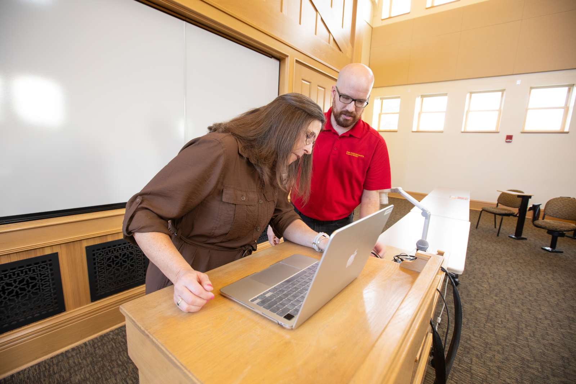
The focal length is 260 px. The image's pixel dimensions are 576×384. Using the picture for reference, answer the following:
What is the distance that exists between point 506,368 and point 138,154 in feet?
8.97

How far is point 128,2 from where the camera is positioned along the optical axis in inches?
61.2

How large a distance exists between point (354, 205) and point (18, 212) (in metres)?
1.86

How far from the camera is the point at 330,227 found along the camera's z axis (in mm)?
1685

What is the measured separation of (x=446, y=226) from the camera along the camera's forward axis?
226 centimetres

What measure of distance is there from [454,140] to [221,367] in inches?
293

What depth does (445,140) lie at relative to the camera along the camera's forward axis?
6.50 meters

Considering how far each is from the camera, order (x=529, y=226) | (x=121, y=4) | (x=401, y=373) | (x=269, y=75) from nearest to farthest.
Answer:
(x=401, y=373), (x=121, y=4), (x=269, y=75), (x=529, y=226)

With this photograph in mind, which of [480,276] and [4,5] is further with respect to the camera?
[480,276]

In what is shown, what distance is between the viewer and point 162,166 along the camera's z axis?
75.7 inches

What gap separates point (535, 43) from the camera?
5363 millimetres

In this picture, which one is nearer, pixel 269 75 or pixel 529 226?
pixel 269 75

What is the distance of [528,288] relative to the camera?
2.59 metres

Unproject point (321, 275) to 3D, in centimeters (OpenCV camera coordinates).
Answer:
(7, 17, 53)

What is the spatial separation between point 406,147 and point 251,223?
7.11 metres

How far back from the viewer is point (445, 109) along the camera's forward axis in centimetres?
642

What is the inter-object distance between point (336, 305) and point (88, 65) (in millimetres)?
1785

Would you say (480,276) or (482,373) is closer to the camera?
(482,373)

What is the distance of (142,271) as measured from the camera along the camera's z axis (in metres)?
1.87

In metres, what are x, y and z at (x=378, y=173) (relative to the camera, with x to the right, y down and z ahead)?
(0.57, -0.11, 1.62)

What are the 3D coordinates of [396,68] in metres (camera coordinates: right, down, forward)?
(2.89, -3.29, 6.91)

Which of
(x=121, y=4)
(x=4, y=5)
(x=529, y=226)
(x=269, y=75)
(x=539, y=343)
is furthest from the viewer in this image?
(x=529, y=226)

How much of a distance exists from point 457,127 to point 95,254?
7.35m
